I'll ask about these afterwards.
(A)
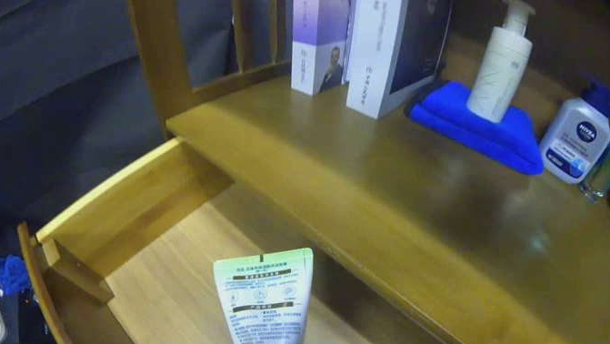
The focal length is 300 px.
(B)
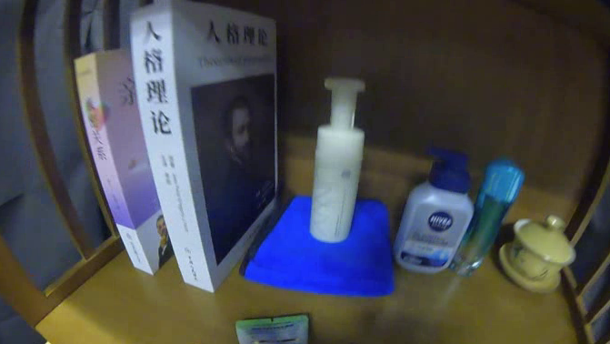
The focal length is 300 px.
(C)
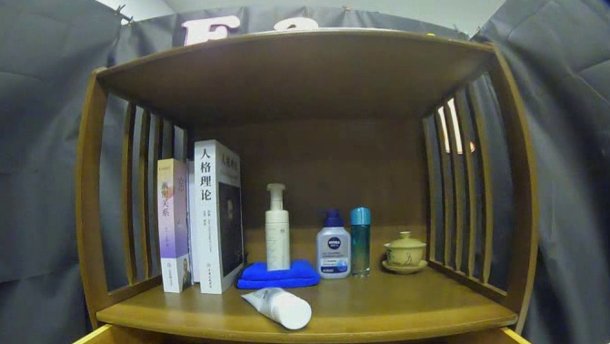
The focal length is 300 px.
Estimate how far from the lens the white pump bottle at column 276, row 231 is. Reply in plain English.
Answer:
It's about 0.506 m away.
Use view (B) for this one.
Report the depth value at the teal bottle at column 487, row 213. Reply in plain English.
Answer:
About 0.227 m.
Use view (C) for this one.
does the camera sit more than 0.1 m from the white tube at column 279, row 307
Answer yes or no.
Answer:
yes
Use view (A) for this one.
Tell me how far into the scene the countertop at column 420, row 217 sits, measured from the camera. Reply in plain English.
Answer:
0.176 m, roughly.
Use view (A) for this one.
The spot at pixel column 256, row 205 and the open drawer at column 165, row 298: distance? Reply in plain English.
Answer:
Around 0.149 m, point to point.
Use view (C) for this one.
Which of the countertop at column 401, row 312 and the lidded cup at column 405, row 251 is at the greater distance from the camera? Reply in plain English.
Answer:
the lidded cup
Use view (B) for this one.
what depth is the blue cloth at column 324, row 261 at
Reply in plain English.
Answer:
0.249 m or so.
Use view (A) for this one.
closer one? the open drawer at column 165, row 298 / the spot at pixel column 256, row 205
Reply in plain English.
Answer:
Should be the open drawer at column 165, row 298.
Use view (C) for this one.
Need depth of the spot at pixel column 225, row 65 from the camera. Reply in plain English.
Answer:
Roughly 0.390 m from the viewpoint.
